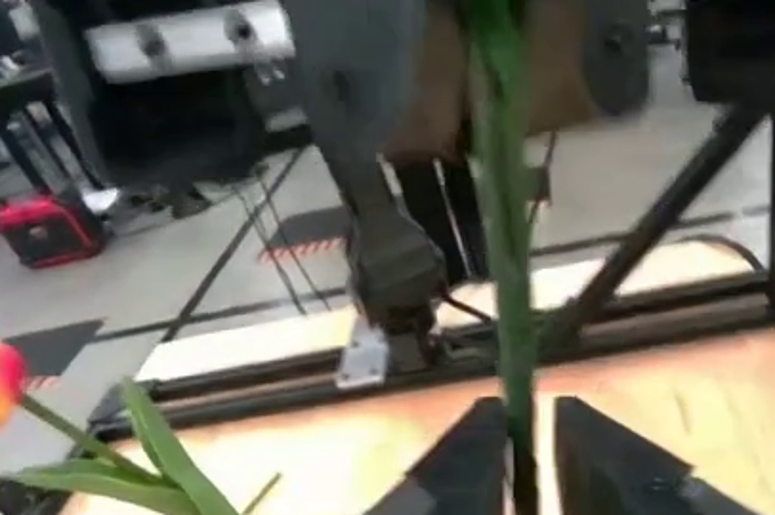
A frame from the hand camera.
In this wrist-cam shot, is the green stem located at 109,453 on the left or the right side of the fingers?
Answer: Left.
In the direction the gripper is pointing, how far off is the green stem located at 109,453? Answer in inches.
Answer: ~4.8 in.
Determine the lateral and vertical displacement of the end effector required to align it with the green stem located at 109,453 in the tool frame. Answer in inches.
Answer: Left by 6.3 in, down by 3.1 in.
